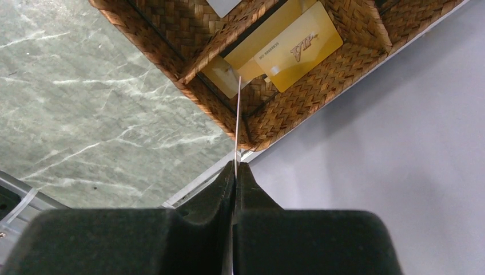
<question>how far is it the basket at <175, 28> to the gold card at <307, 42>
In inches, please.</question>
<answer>Roughly 5.4 inches in a straight line.</answer>
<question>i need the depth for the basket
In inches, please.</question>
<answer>About 9.6 inches from the camera.</answer>
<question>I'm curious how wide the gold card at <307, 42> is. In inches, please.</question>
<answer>Something like 2.1 inches.</answer>
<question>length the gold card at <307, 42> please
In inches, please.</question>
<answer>My estimate is 3.4 inches.</answer>
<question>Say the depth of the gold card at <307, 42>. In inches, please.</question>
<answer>I'd estimate 10.3 inches.</answer>
